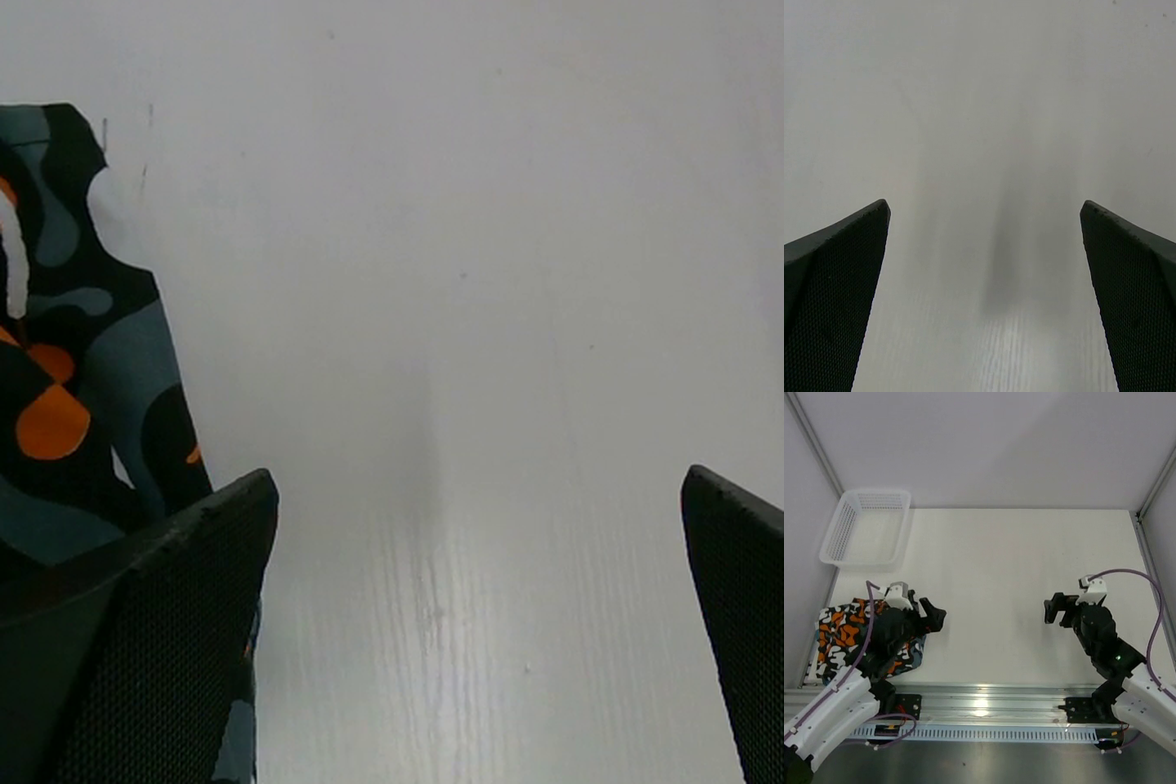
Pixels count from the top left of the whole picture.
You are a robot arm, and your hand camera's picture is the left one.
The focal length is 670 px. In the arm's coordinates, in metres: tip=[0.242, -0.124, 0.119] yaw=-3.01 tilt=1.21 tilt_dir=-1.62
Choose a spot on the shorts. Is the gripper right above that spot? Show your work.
Shorts: at (28, 384)
Spot straight below the gripper: (343, 537)
Offset right in the picture ≈ -0.092 m
Offset up in the picture ≈ 0.024 m
Picture right, in the arm's axes = (cos(yaw), sin(yaw)) = (cos(-3.01), sin(-3.01)) = (-0.991, -0.131)
Picture up, in the arm's axes = (-sin(yaw), cos(yaw)) = (0.131, -0.991)
Move = offset right × picture right + offset up × picture up = -0.092 × (-0.991, -0.131) + 0.024 × (0.131, -0.991) = (0.094, -0.012) m
Goal = tip + move = (0.242, -0.124) + (0.094, -0.012) = (0.336, -0.136) m
Distance to move = √(0.094² + (-0.012)²) = 0.095 m
Lined up (within 0.02 m)? 0.095 ≥ 0.02, so no
